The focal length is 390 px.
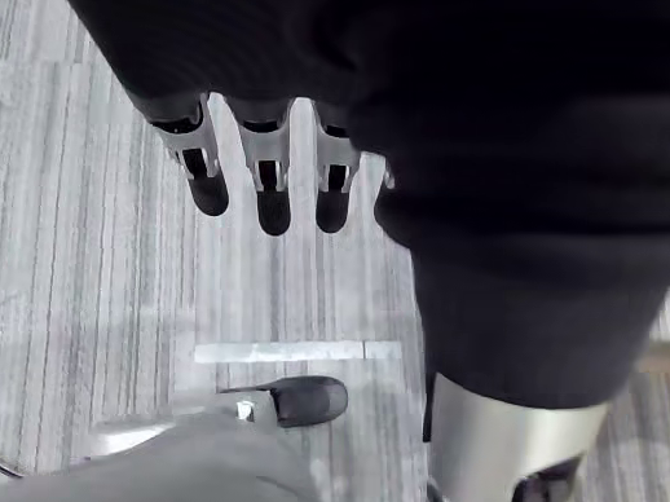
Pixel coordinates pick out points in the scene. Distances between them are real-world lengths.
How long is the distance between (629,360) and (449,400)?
1.52 inches

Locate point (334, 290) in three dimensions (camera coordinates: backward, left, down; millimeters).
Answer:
(-596, 1, 62)

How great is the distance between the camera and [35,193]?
605 millimetres

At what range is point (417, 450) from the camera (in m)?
0.536

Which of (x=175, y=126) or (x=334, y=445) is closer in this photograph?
(x=175, y=126)

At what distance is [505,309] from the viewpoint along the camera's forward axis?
0.059 metres

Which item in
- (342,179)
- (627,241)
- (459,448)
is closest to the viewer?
(627,241)

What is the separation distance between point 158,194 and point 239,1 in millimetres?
616

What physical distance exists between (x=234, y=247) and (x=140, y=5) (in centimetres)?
55.3

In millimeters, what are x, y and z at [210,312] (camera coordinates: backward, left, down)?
(-572, 182, 91)

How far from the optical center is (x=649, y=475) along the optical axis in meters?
0.546

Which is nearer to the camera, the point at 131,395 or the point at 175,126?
the point at 175,126

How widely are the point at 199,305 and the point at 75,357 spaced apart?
0.570 ft

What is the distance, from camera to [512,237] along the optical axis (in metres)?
0.054

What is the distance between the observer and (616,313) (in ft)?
0.192

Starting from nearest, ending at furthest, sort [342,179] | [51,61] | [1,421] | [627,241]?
[627,241] < [342,179] < [1,421] < [51,61]

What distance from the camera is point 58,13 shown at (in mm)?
700

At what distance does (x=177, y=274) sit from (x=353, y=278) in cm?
26.1

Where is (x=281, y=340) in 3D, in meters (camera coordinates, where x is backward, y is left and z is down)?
(-0.567, 0.079, 0.133)

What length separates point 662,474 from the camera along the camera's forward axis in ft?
1.795

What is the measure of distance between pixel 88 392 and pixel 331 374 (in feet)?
1.079

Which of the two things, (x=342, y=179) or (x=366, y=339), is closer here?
(x=342, y=179)

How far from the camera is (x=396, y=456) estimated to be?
531 millimetres
